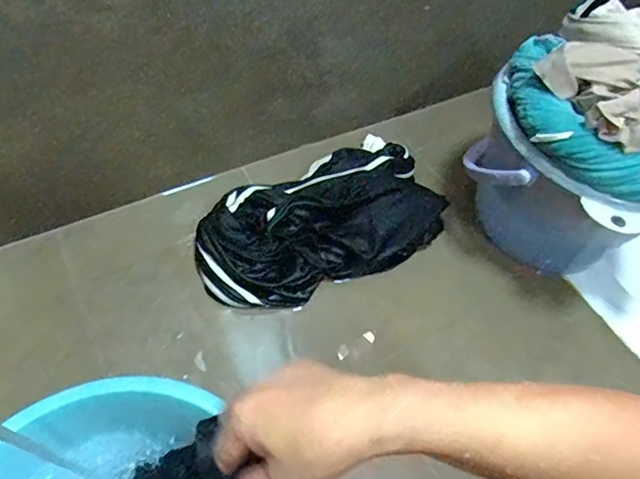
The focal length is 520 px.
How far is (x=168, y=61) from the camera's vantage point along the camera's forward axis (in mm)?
794

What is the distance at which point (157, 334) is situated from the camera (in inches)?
27.97

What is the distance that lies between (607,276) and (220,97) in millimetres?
678

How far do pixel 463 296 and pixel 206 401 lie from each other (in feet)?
1.323

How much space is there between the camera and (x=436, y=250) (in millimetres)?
782

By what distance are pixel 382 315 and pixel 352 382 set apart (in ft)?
1.548

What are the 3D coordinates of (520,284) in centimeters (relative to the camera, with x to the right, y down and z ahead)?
(29.4, 6.6, 76.6)

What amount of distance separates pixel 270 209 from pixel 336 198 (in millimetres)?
100

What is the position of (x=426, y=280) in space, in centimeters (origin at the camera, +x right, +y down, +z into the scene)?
(15.7, 6.0, 77.0)

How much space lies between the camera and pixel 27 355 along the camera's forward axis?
69.1 cm

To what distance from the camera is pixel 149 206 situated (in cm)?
83.4

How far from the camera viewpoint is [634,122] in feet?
1.771

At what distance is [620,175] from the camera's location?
571 millimetres

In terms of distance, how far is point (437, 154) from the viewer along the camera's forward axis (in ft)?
3.083

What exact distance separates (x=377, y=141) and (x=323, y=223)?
0.681ft

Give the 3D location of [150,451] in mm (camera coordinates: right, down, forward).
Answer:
(-185, 232, 580)

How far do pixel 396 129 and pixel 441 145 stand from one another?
8.6cm

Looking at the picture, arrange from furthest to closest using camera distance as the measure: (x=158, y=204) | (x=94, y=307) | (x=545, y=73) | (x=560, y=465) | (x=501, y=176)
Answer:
(x=158, y=204) > (x=94, y=307) > (x=501, y=176) > (x=545, y=73) > (x=560, y=465)

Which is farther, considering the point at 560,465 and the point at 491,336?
the point at 491,336

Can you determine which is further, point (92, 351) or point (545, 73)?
point (92, 351)

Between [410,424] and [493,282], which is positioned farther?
[493,282]

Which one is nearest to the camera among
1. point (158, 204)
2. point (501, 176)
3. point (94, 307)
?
point (501, 176)

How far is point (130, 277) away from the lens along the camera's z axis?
75.8 cm
